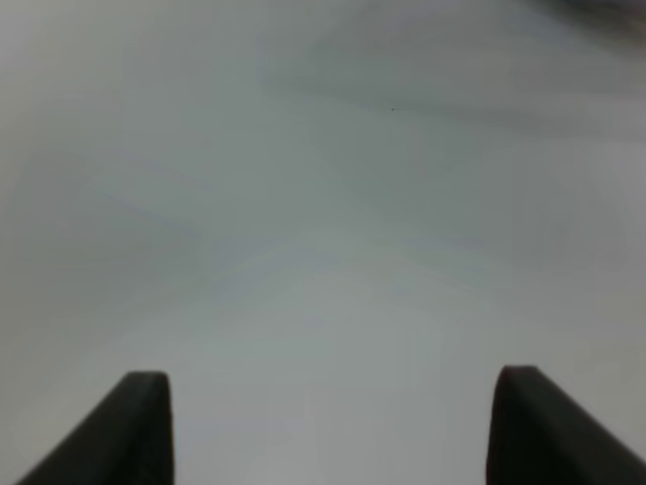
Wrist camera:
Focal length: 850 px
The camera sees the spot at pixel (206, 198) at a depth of 16 inches.
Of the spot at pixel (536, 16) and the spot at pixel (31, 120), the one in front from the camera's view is the spot at pixel (31, 120).
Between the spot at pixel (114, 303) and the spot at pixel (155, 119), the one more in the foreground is the spot at pixel (114, 303).
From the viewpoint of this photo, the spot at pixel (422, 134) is 17 inches away.
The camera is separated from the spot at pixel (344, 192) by 16 inches.
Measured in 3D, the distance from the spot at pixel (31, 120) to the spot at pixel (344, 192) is 6 inches.
